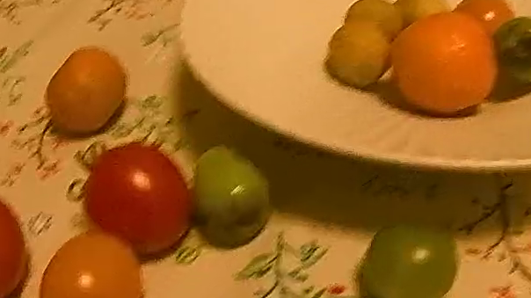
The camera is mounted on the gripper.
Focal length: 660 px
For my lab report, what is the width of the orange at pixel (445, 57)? 3.9 cm
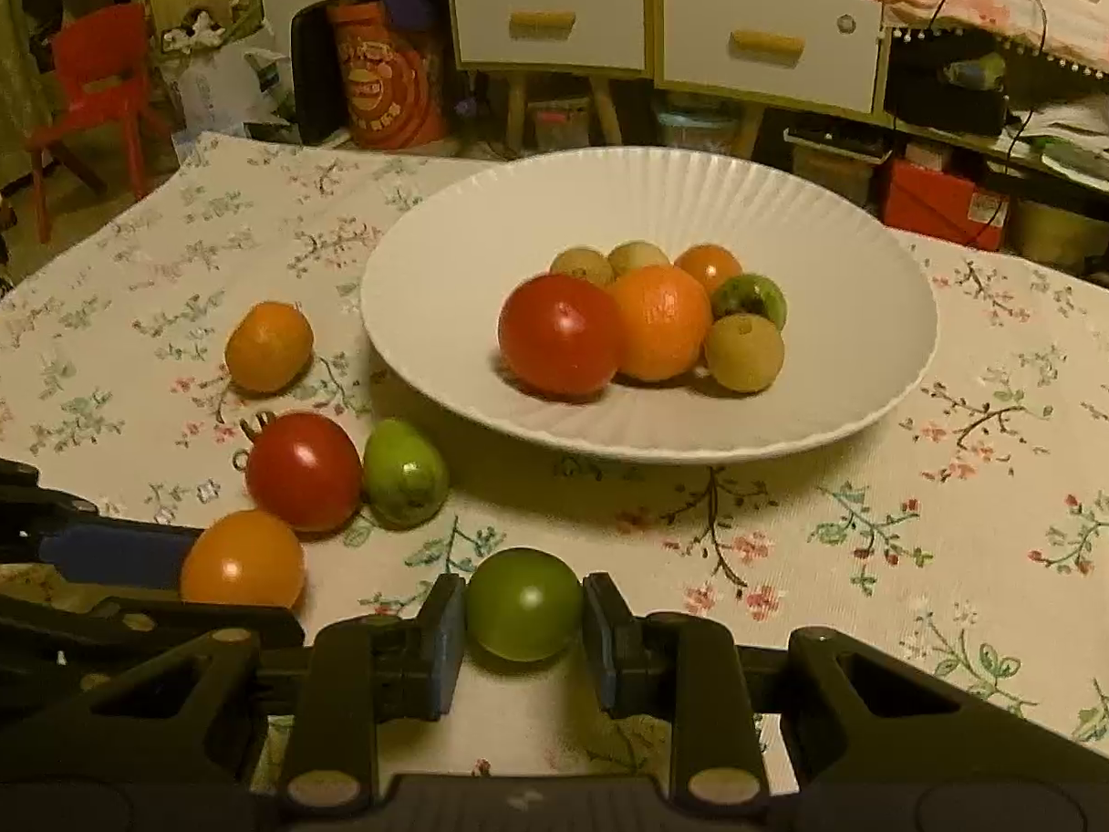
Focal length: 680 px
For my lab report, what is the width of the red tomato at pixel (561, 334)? 3.9 cm
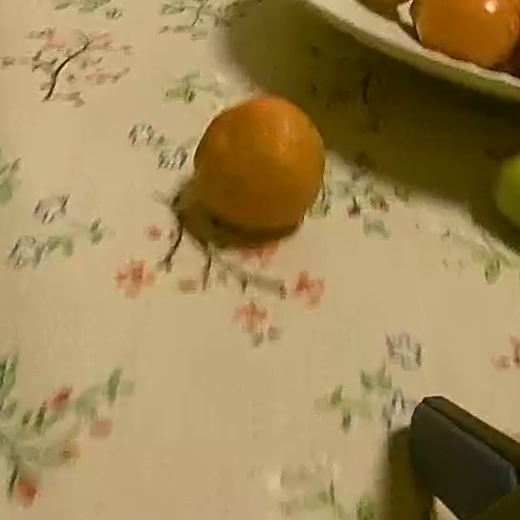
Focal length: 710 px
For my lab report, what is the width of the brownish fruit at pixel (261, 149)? 3.5 cm
